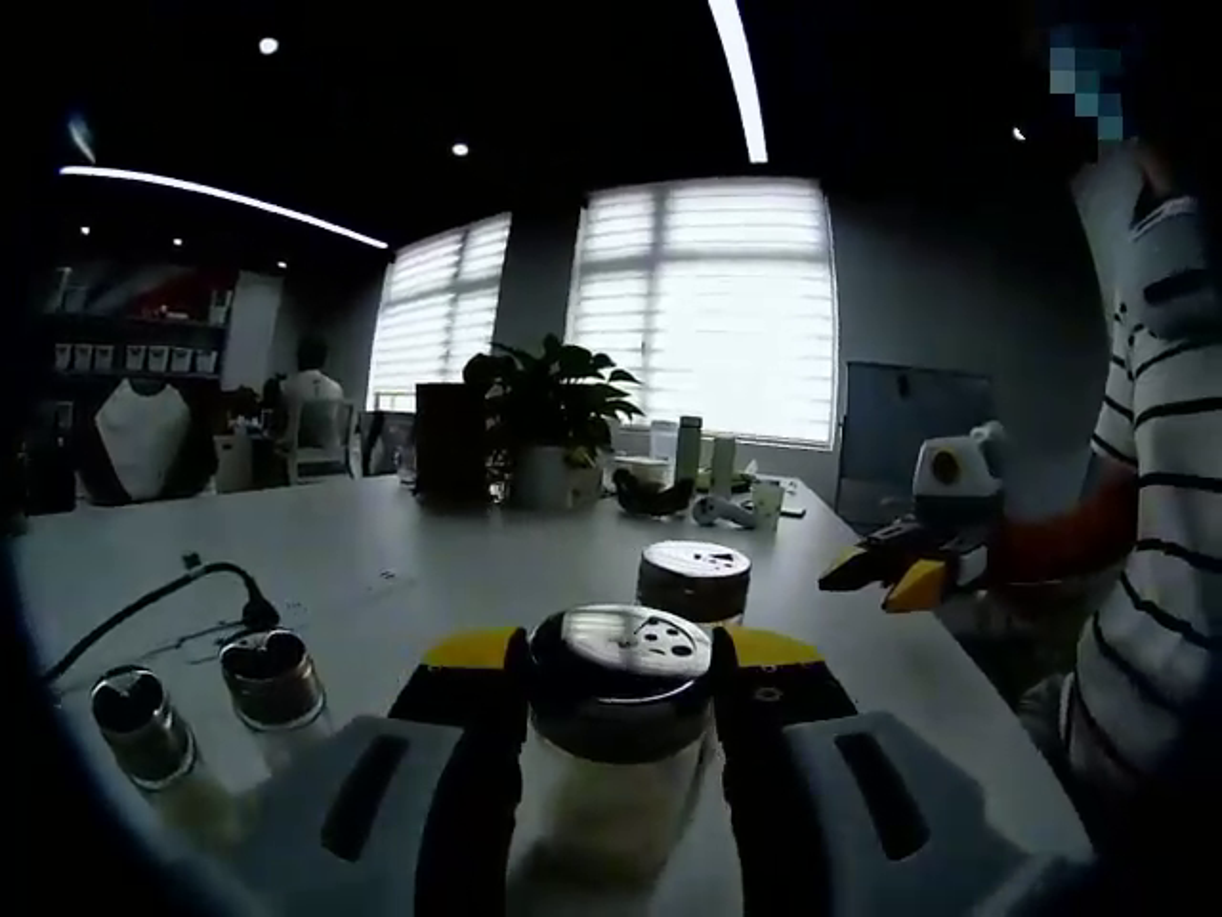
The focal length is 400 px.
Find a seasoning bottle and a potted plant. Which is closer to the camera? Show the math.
Seasoning bottle: at (617, 692), depth ≈ 8.3 cm
Potted plant: at (554, 402), depth ≈ 81.2 cm
Comparison: 8.3 < 81.2
Closer to the camera: seasoning bottle
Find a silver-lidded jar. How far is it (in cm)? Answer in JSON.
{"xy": [697, 581], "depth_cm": 16.3}
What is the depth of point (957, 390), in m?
1.527
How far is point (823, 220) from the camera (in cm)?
203.3
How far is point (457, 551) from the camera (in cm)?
49.7
